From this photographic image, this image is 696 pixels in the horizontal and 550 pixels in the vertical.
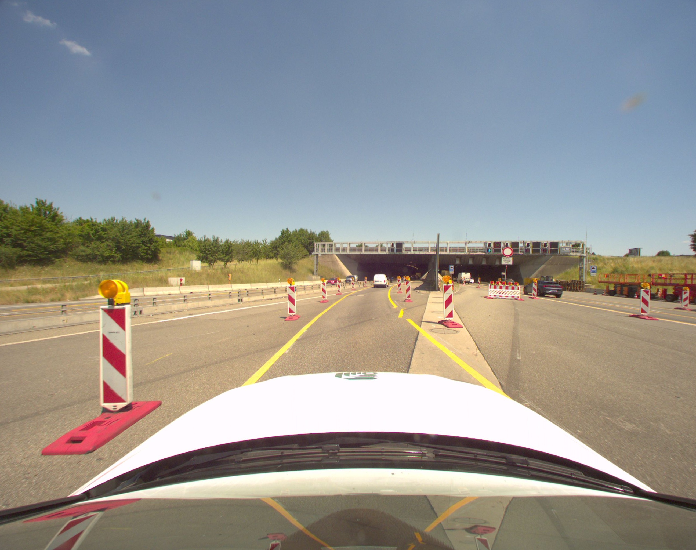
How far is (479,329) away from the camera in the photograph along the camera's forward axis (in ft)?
24.5

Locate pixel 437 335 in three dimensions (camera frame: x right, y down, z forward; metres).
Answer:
(2.15, 1.56, 6.64)

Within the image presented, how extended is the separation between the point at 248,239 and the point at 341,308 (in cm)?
4730

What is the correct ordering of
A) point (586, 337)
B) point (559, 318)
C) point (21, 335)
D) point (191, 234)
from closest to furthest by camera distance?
point (586, 337) < point (21, 335) < point (559, 318) < point (191, 234)

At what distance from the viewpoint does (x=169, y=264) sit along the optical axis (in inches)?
1997

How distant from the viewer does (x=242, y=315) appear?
11211mm

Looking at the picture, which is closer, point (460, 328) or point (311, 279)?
point (460, 328)

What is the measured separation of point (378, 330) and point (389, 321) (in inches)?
69.8

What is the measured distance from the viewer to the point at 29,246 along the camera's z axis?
30.8 meters

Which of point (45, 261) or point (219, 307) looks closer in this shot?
point (219, 307)

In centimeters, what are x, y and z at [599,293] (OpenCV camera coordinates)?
(3469, 273, 3659)

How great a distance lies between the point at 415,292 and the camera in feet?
80.2

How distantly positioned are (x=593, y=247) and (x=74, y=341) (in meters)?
66.1

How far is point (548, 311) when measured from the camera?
40.8ft

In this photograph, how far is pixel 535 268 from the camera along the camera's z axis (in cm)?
6700

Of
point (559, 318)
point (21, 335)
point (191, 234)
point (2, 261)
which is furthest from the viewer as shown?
point (191, 234)

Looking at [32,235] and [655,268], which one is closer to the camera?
[32,235]

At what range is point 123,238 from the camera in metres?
41.4

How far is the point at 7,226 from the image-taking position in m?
29.6

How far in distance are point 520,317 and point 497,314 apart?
0.80 m

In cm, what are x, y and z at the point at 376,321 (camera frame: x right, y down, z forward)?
(78, 160, 877)

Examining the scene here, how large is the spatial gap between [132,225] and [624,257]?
89334 mm

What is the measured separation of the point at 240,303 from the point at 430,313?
11.8 meters
